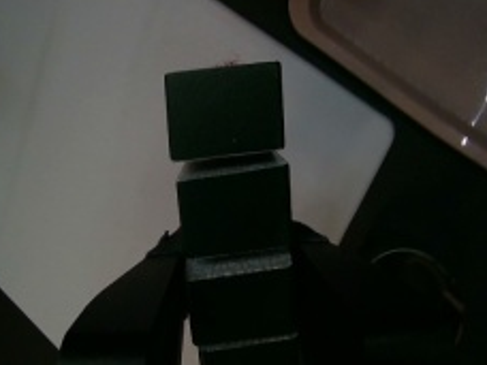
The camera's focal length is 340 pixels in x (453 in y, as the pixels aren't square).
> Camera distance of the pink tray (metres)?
0.194
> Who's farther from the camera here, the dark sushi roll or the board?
board
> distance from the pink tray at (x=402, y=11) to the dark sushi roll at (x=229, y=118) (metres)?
0.154
